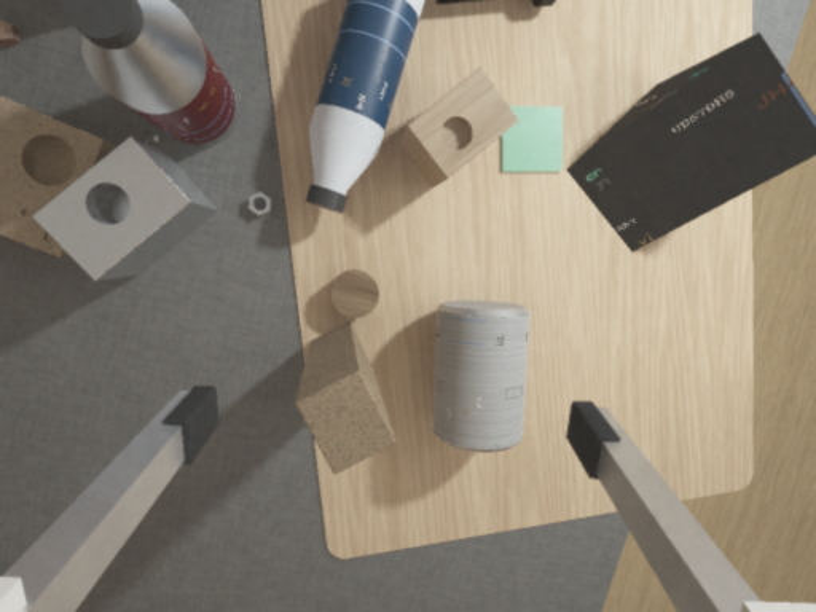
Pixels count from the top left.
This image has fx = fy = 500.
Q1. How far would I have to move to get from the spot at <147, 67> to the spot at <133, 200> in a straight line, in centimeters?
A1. 9

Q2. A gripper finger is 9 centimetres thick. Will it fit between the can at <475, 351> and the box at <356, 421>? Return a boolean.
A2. False

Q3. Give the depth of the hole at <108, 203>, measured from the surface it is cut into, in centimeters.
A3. 3

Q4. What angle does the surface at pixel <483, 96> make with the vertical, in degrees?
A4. 90

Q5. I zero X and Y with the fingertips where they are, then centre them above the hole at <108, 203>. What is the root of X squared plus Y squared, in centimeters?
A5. 18

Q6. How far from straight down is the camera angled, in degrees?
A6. 11

